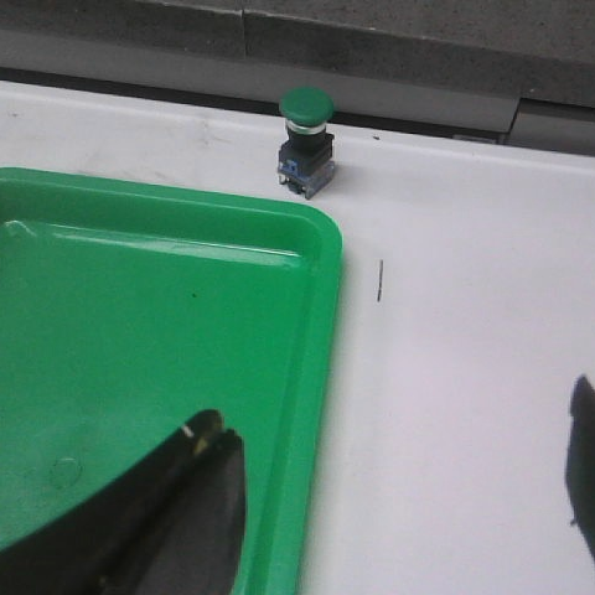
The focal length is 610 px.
**Does the green button sit on the left-hand side of the gripper in this picture? Return a boolean.**
true

**Vertically, in the tool's frame, how far is it from the tool tip's line to the green button, in mm? A rough figure will do.**
37 millimetres up

**how far do I still have to push forward to be even with the green button
In mm, please. A rough figure will do.**
346 millimetres

